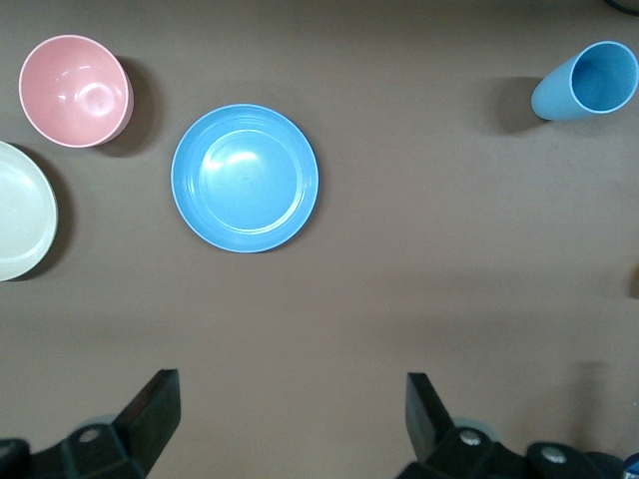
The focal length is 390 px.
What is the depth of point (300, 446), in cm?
59.3
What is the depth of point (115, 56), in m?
0.525
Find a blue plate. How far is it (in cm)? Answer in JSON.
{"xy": [245, 179], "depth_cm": 54.0}
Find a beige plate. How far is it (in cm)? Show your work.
Position in the image: (20, 210)
Edge pixels: (28, 157), (28, 270)
Size in the image = 270 - 157 = 113 px
Actual size: about 16.0 cm
Depth = focal length * actual size / size in the image = 390 * 16.0 / 113 = 55.2 cm
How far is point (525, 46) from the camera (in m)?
0.524
